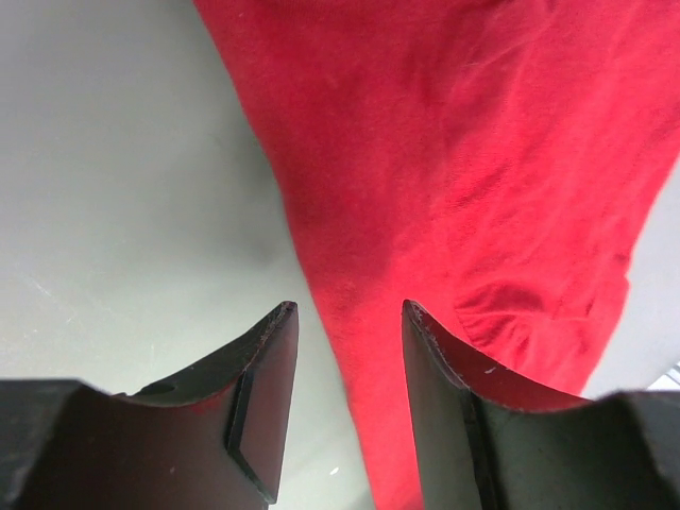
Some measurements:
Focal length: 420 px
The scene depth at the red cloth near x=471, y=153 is 6.5 in.
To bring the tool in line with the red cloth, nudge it right.
